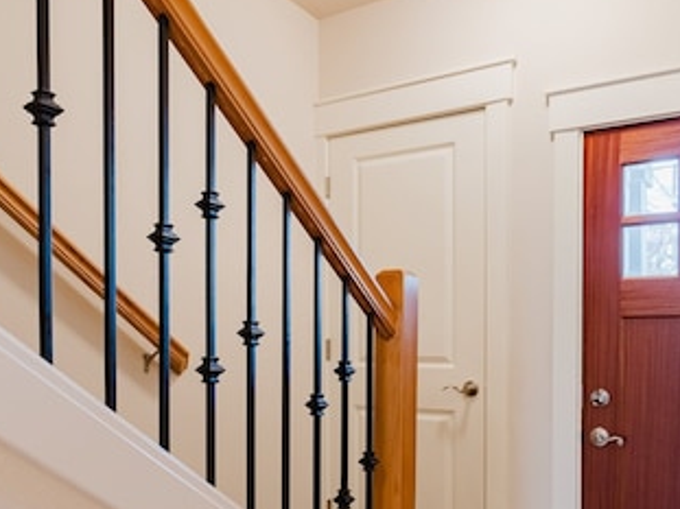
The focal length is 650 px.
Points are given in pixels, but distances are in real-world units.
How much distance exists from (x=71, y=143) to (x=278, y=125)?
0.91m

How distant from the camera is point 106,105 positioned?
1.06 meters

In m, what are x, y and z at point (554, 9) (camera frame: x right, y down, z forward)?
(0.79, -0.88, 2.34)

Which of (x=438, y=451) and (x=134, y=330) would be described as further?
(x=438, y=451)

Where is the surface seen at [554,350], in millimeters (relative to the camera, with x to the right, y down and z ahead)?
(762, 340, 2213)

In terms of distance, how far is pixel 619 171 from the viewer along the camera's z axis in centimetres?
216

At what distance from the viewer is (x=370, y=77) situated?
2817 mm

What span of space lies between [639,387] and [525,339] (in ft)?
1.41

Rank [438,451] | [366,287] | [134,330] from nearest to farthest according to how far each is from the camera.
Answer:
[366,287] < [134,330] < [438,451]

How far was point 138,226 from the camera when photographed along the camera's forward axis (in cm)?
222

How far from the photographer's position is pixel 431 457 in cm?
250

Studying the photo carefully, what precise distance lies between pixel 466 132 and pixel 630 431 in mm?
1254

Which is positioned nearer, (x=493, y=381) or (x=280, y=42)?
(x=493, y=381)

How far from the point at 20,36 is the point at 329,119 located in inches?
48.8

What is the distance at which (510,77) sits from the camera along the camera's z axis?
2.40 m

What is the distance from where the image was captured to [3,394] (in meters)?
0.82

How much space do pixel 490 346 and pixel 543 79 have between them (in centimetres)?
100

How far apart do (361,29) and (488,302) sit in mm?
1312

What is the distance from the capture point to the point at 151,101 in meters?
2.29

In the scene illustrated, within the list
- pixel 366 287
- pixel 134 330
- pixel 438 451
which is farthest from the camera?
pixel 438 451

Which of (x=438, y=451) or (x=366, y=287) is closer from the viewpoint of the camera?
(x=366, y=287)

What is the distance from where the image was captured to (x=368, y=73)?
2.82 m

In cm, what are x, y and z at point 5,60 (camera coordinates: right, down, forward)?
(-88, -52, 193)
